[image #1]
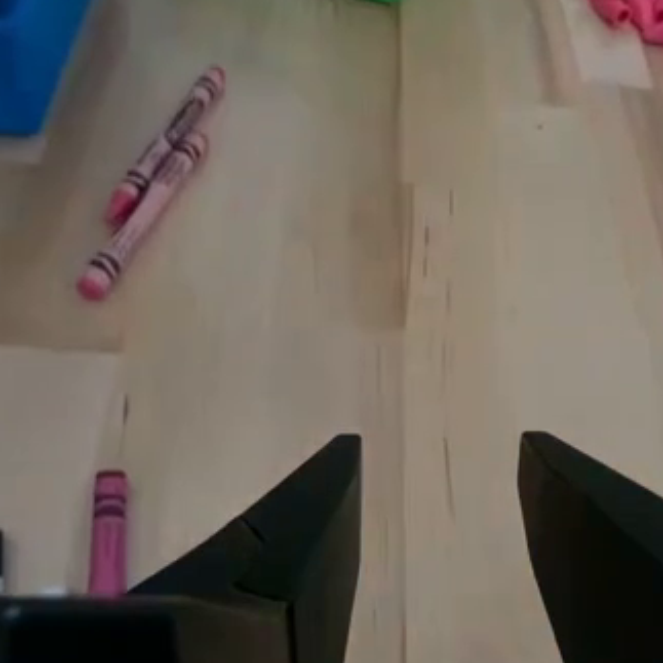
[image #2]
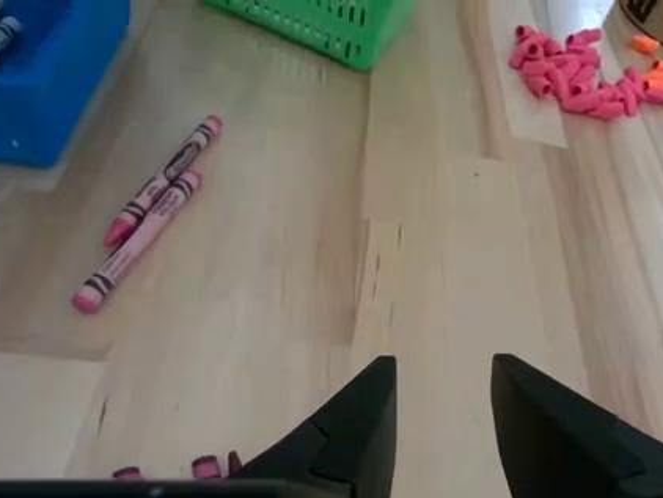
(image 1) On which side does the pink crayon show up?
Left.
